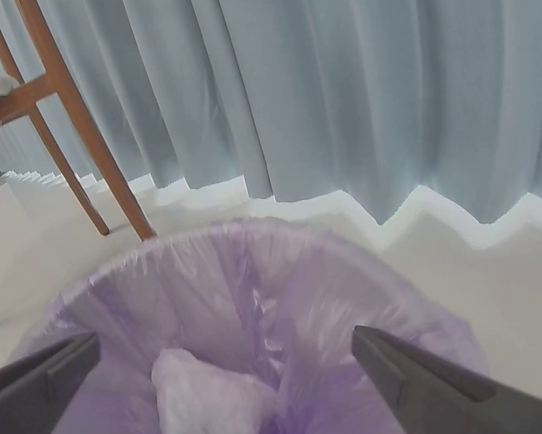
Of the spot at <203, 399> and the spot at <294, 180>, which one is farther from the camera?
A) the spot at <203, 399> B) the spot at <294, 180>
B
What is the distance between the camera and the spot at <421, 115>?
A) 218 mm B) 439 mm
B
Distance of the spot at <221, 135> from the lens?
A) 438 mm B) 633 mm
B
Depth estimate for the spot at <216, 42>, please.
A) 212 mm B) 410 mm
B
